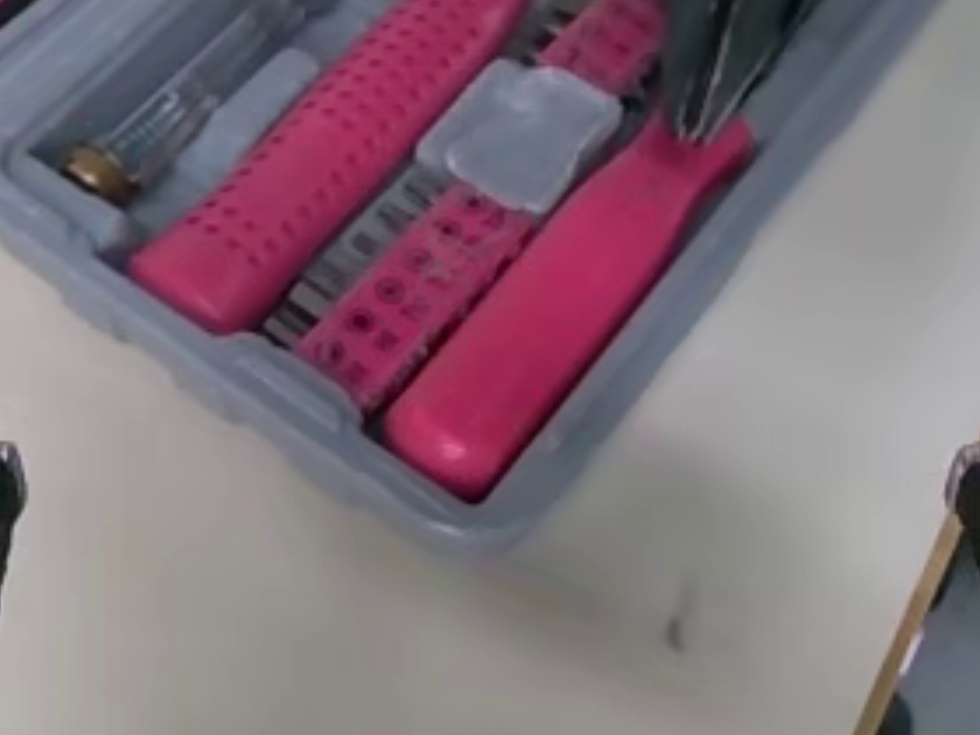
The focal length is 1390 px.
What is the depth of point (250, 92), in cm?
26.3
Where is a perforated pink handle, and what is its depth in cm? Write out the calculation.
Pixel: (334, 127)
Opposite edges: (301, 93), (387, 180)
Size in pixels = sqrt((387 - 301)^2 + (180 - 93)^2) = 122 px
True size ≈ 2.3 cm
Depth = focal length * true size / size in pixels = 1390 * 2.3 / 122 = 26.2 cm
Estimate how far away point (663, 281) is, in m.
0.241
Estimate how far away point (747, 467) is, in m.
0.245
